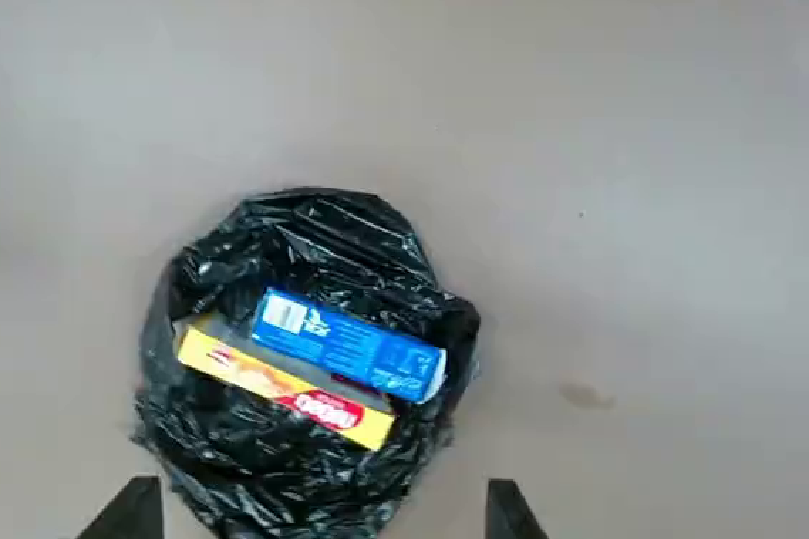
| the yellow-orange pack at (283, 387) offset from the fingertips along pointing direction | 324 millimeters. |
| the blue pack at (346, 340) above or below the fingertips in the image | Above. |
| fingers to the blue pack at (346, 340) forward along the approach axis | 359 millimeters. |
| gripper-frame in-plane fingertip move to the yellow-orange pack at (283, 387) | Left: 61 millimeters, then down: 60 millimeters. |
